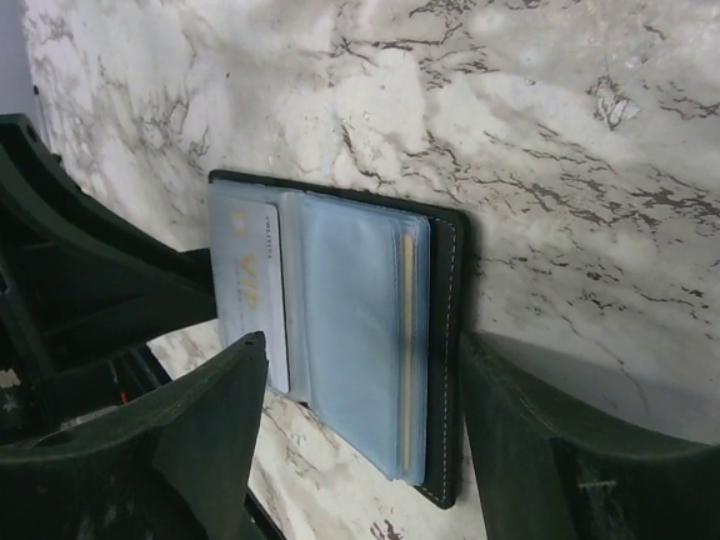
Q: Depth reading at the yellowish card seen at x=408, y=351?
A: 0.154 m
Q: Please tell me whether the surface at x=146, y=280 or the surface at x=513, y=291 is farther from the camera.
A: The surface at x=146, y=280
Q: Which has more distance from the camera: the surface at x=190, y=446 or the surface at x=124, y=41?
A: The surface at x=124, y=41
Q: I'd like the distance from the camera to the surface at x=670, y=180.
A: 0.099 m
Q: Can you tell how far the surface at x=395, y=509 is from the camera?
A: 0.199 m
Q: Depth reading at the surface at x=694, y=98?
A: 0.093 m
